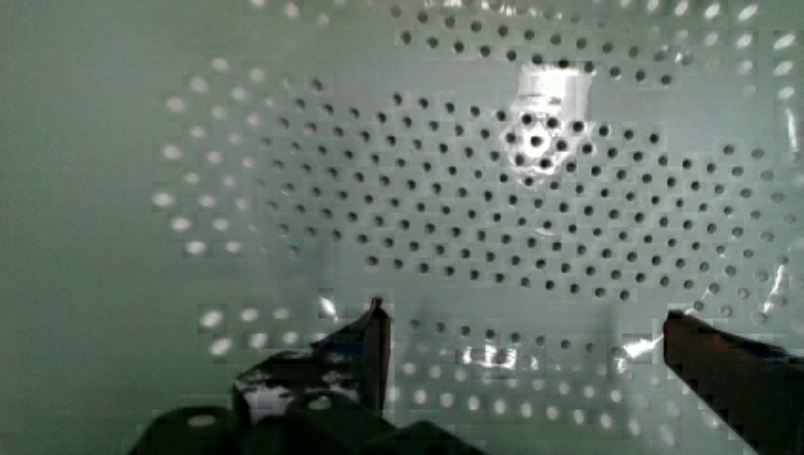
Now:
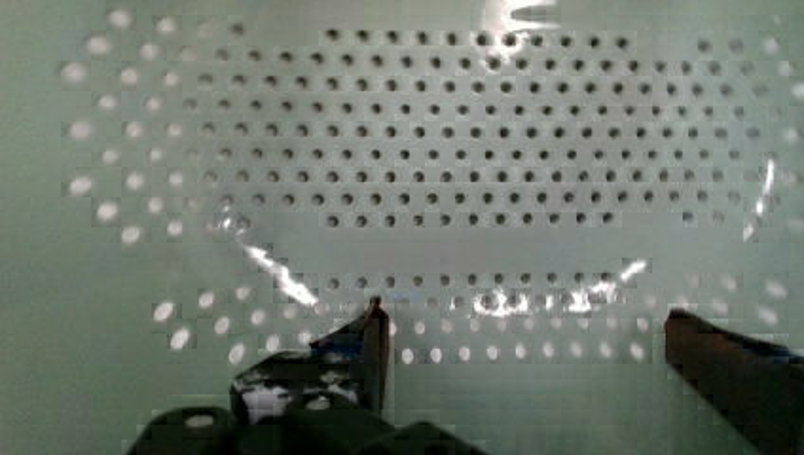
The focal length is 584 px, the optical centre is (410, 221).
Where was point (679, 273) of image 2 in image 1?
out of view
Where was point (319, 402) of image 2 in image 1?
on the gripper
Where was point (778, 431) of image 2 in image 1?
on the gripper
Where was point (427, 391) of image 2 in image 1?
out of view
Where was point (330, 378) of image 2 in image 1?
on the gripper
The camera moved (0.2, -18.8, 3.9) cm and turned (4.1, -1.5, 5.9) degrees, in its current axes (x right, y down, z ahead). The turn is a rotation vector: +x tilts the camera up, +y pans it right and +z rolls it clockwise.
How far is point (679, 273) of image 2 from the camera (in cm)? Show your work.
Same point in image 1: out of view, so can't triangulate
Estimated depth ≈ 17.6 cm
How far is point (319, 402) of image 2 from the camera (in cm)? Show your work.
Same point in image 1: it moves with the camera, so can't triangulate
Estimated depth ≈ 10.3 cm
